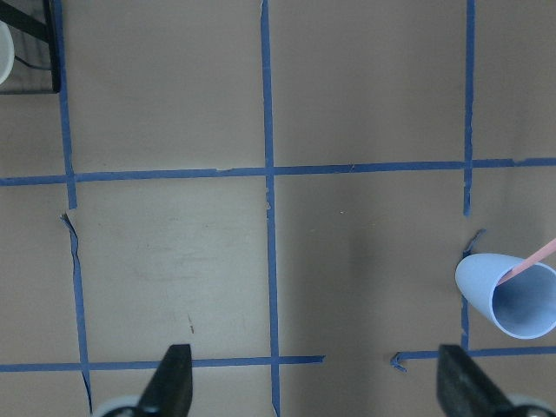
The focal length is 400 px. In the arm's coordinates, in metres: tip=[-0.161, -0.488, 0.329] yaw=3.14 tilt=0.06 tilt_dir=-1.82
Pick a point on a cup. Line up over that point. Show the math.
Cup: at (519, 306)
Going straight down, the gripper lands at: (288, 243)
Error right in the image ≈ 0.255 m
Error up in the image ≈ -0.071 m
Image right, in the arm's axes = (cos(yaw), sin(yaw)) = (cos(3.14), sin(3.14)) = (-1.000, 0.002)
Image up, in the arm's axes = (-sin(yaw), cos(yaw)) = (-0.002, -1.000)
Move = error right * image right + error up * image up = 0.255 * (-1.000, 0.002) + (-0.071) * (-0.002, -1.000) = (-0.255, 0.072) m
New position = tip + move = (-0.161, -0.488) + (-0.255, 0.072) = (-0.416, -0.416) m
Length of the move = sqrt((-0.255)^2 + 0.072^2) = 0.265 m
Lined up before moving (within 0.02 m)? 0.265 >= 0.02, so no
